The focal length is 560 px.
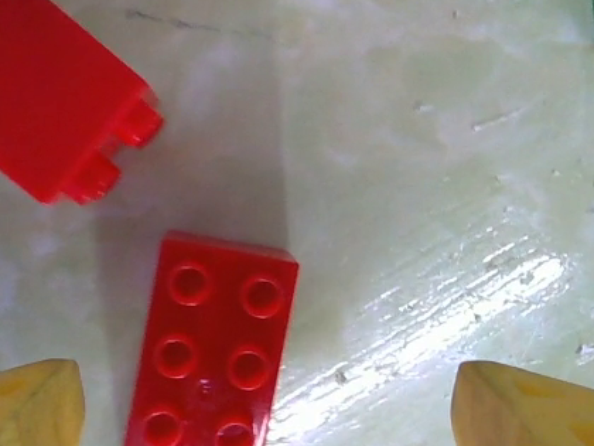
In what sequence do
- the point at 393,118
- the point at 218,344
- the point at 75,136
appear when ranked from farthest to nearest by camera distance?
1. the point at 393,118
2. the point at 218,344
3. the point at 75,136

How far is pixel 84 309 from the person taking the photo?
13.9 centimetres

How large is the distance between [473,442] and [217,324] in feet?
0.187

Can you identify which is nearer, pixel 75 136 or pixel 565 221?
pixel 75 136

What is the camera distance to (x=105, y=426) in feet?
0.468

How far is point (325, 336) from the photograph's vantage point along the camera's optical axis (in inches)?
5.87

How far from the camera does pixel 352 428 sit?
153 mm

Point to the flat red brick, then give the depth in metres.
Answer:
(208, 371), 0.125 metres

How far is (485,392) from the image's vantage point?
8.4 centimetres

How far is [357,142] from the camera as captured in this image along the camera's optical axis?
0.145 m

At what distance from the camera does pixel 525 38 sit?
14.9 cm

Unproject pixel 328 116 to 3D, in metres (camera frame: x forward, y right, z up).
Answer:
(0.143, 0.008, 0.028)

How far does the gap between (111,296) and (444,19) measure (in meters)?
0.113

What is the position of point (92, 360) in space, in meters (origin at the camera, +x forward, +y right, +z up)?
(0.140, -0.052, -0.035)

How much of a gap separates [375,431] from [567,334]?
2.33 inches

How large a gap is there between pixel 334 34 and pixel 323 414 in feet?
0.326

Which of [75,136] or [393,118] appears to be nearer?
[75,136]

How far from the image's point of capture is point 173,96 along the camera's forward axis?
0.448 feet
